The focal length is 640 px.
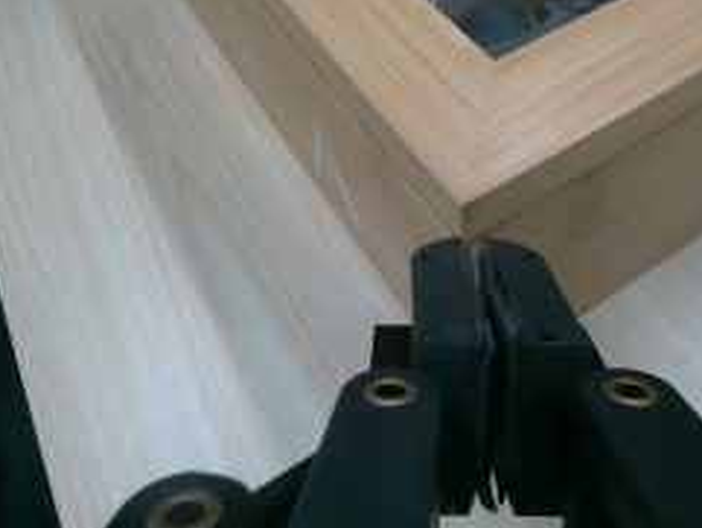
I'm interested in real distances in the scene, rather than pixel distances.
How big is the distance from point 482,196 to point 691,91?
0.048m

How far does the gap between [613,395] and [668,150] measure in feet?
0.258

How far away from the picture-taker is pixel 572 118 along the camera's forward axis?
4.16 inches

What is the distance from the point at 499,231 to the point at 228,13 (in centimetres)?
14.4

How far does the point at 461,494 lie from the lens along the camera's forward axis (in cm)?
7.8

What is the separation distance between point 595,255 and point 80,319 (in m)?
0.154

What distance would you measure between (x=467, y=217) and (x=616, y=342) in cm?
9.4

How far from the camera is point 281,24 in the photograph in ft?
0.478

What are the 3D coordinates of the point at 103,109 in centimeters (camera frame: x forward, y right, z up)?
(25.3, -9.5, 6.0)

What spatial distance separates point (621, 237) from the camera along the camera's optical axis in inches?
5.86

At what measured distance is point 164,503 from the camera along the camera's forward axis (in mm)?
62

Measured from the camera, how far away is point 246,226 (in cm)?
21.3

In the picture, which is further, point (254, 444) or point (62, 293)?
point (62, 293)

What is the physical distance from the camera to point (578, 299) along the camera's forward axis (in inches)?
6.53

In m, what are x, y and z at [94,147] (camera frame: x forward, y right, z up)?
(0.243, -0.094, 0.043)

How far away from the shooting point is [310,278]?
19.9cm

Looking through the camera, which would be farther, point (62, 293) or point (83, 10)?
point (83, 10)

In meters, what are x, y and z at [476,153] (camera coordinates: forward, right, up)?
(0.105, 0.021, 0.019)

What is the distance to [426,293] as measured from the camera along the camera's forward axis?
3.33 inches

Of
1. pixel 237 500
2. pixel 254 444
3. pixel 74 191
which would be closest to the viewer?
pixel 237 500

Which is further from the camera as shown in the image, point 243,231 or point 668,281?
point 243,231

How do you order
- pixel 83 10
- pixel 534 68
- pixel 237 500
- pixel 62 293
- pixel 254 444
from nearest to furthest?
pixel 237 500 < pixel 534 68 < pixel 254 444 < pixel 62 293 < pixel 83 10

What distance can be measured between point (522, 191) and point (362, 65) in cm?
3.9
